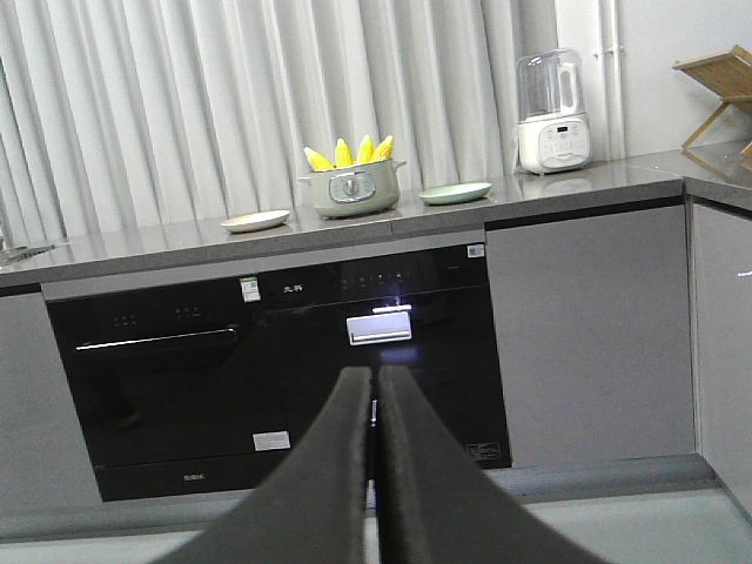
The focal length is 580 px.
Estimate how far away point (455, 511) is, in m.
0.07
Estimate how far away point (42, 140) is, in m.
2.17
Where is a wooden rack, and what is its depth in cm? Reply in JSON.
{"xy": [719, 81], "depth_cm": 174.2}
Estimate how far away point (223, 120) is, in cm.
205.9
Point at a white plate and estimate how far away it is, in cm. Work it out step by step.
Location: (254, 219)
Edges: (222, 227), (288, 217)
Size in pixels = √((288 − 222)² + (227 − 217)²) = 67 px
True size ≈ 20.0 cm
Distance from the camera = focal length × true size / size in pixels = 580 × 20.0 / 67 = 173.1 cm
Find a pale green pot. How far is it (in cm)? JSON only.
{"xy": [348, 192], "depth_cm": 151.9}
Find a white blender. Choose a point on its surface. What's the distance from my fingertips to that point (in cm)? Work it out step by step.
Where the fingertips would meet: at (377, 409), depth ≈ 12.0 cm
White blender: at (554, 114), depth ≈ 180.8 cm
Ahead = object depth − fingertip depth = 180.8 − 12.0 = 168.8 cm
Right of the fingertips ≈ 54.3 cm
Down from the fingertips ≈ -49.1 cm
Total distance = √(ahead² + right² + down²) = √(168.8² + 54.3² + (-49.1)²) = 184.0 cm
